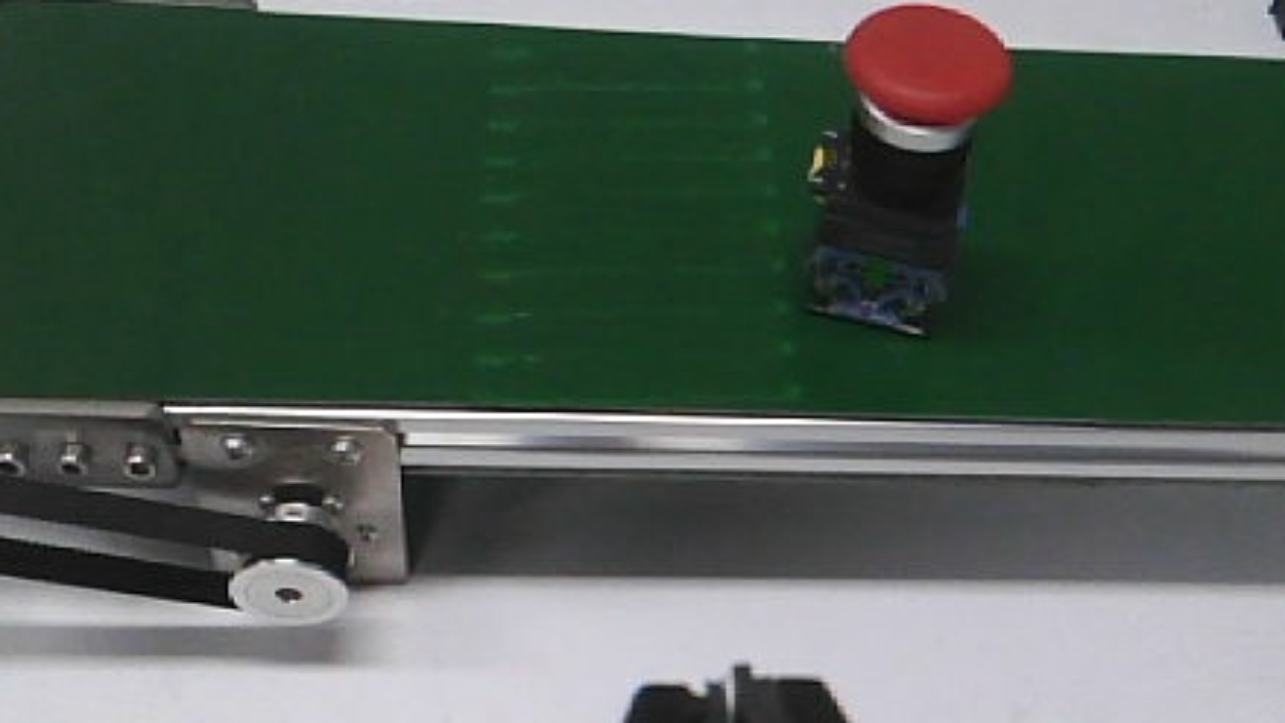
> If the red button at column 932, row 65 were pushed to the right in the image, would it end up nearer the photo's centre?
no
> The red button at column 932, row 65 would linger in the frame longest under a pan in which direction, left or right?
right
